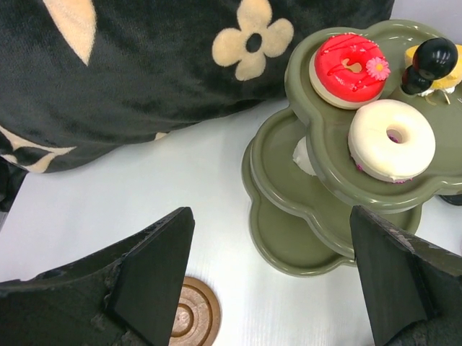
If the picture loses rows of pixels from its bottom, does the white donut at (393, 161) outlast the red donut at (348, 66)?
no

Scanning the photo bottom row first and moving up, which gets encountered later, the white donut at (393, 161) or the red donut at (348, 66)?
the red donut

